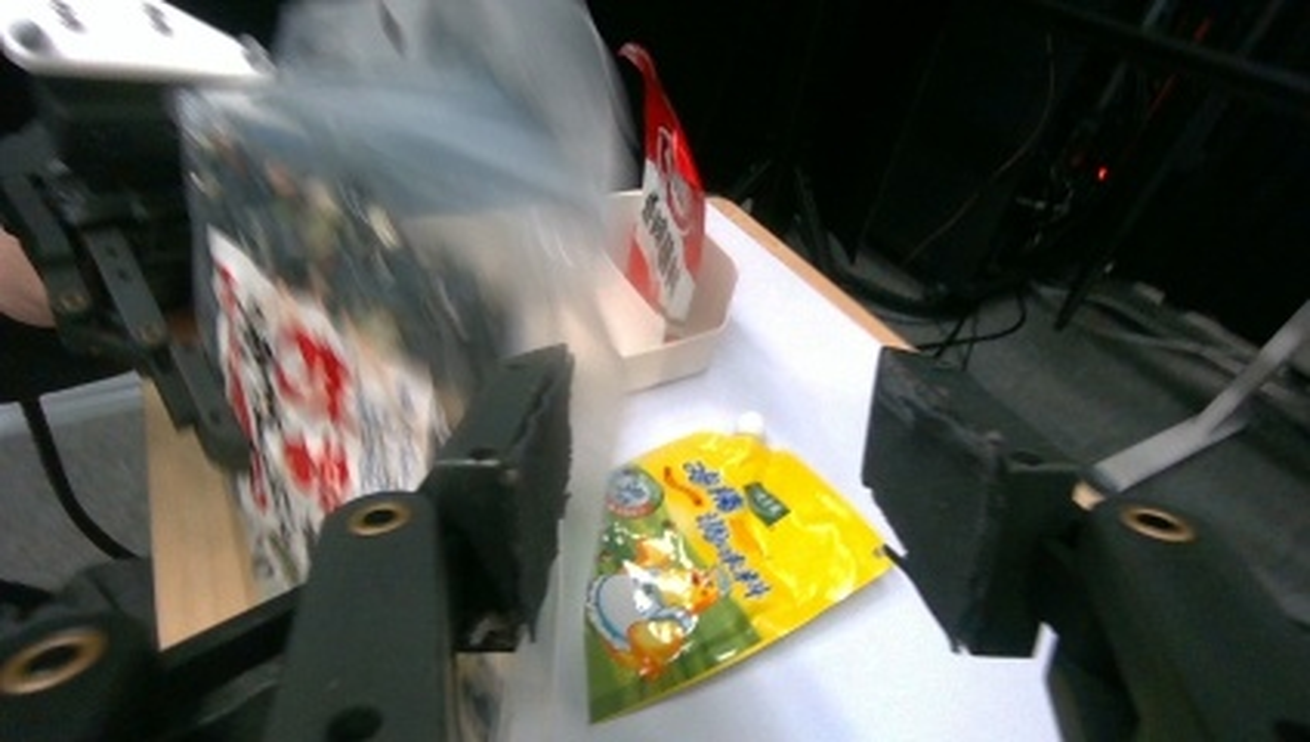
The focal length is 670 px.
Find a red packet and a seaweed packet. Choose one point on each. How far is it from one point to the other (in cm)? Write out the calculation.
Red packet: pixel (662, 270), depth ≈ 48.1 cm
Seaweed packet: pixel (739, 548), depth ≈ 39.8 cm
Offset in the image plane ≈ 18.2 cm
Depth offset = 48.1 − 39.8 = 8.3 cm
Distance = √(offset in the image plane² + depth offset²) = √(18.2² + 8.3²) = 20.0 cm
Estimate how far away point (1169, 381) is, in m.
1.687
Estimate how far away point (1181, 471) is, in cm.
145.2
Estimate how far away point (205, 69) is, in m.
0.208
